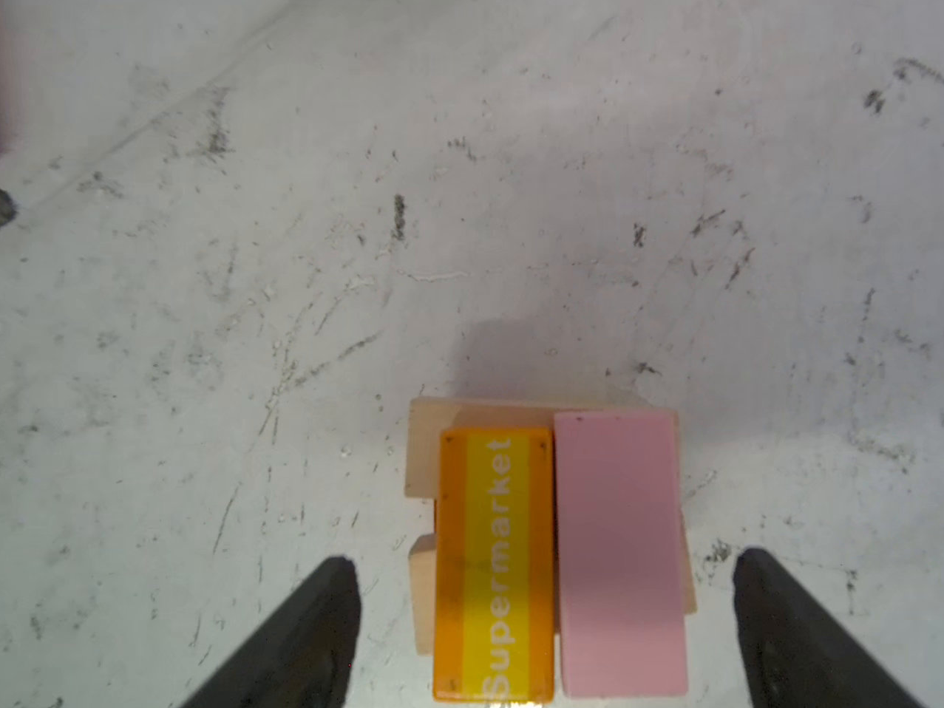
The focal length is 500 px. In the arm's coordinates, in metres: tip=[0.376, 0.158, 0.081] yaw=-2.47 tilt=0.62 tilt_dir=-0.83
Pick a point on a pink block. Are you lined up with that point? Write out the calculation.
Pink block: pixel (620, 547)
Going straight down, the gripper lands at: (541, 528)
Gap right in the picture ≈ 0.020 m
Gap up in the picture ≈ -0.004 m
Picture right, in the arm's axes = (cos(yaw), sin(yaw)) = (cos(-2.47), sin(-2.47)) = (-0.783, -0.622)
Picture up, in the arm's axes = (-sin(yaw), cos(yaw)) = (0.622, -0.783)
Move = gap right × picture right + gap up × picture up = 0.020 × (-0.783, -0.622) + (-0.004) × (0.622, -0.783) = (-0.018, -0.009) m
New position = tip + move = (0.376, 0.158) + (-0.018, -0.009) = (0.358, 0.149) m
Length of the move = √((-0.018)² + (-0.009)²) = 0.02012 m
Lined up (within 0.02 m)? 0.02012 ≥ 0.02, so no
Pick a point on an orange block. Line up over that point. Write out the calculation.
Orange block: pixel (493, 567)
Going straight down, the gripper lands at: (541, 528)
Gap right in the picture ≈ -0.011 m
Gap up in the picture ≈ -0.008 m
Picture right, in the arm's axes = (cos(yaw), sin(yaw)) = (cos(-2.47), sin(-2.47)) = (-0.783, -0.622)
Picture up, in the arm's axes = (-sin(yaw), cos(yaw)) = (0.622, -0.783)
Move = gap right × picture right + gap up × picture up = -0.011 × (-0.783, -0.622) + (-0.008) × (0.622, -0.783) = (0.004, 0.013) m
New position = tip + move = (0.376, 0.158) + (0.004, 0.013) = (0.380, 0.171) m
Length of the move = √(0.004² + 0.013²) = 0.014 m
Lined up before moving (within 0.02 m)? 0.014 < 0.02, so yes
